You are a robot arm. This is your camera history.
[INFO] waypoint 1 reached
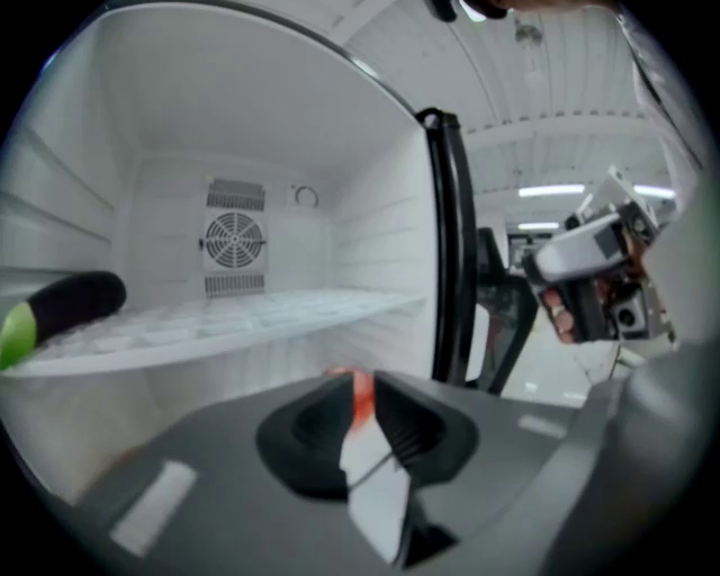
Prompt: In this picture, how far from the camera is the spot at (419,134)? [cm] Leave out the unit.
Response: 17.7

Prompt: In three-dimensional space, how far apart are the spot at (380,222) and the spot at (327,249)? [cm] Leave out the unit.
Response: 12.5

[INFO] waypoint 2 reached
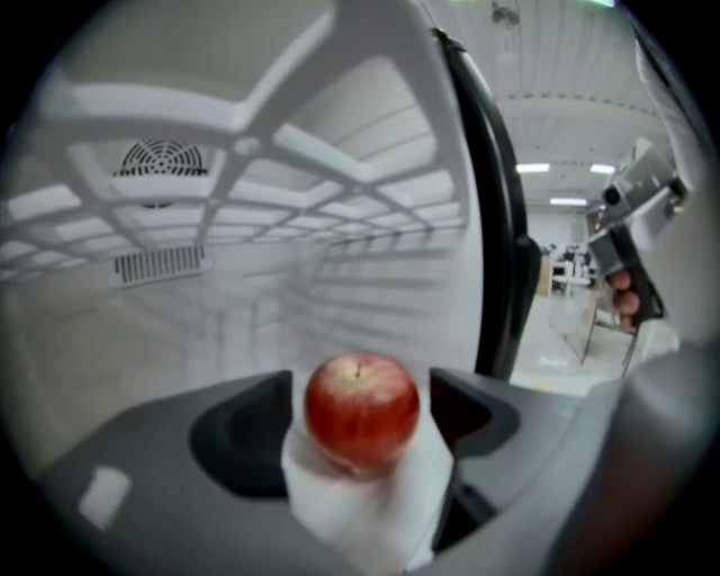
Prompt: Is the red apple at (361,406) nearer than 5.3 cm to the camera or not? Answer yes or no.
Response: no

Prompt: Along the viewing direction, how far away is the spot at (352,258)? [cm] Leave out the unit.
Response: 18.2

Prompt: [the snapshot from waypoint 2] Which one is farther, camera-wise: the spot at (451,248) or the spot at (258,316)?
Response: spot at (258,316)

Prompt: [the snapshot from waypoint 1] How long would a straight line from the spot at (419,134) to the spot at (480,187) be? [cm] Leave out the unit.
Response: 388.3

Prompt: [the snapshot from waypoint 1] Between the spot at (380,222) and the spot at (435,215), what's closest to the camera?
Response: spot at (435,215)

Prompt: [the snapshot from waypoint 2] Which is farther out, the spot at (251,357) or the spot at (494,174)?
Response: spot at (251,357)

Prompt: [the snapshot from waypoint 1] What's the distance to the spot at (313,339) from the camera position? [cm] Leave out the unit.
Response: 31.0

